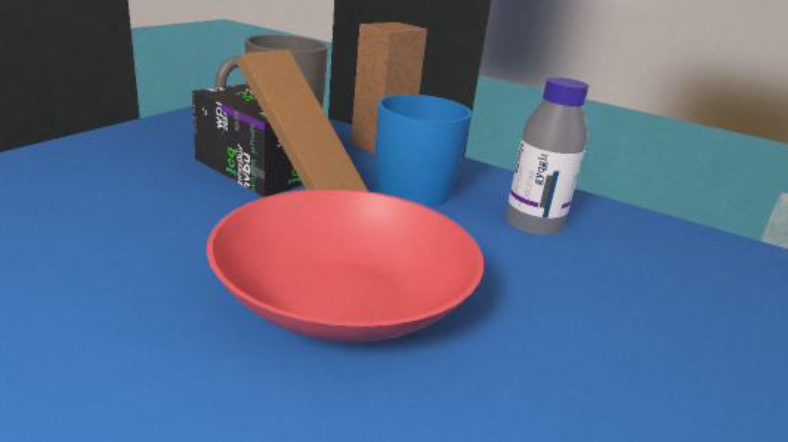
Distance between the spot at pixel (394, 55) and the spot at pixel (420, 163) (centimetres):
13.4 centimetres
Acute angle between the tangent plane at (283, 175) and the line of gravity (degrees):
0°
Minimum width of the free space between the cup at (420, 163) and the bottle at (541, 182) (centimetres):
4.2 centimetres
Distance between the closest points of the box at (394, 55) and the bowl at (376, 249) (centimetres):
17.1 centimetres
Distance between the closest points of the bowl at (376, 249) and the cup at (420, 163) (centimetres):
6.5 centimetres
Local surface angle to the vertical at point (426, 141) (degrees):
2°
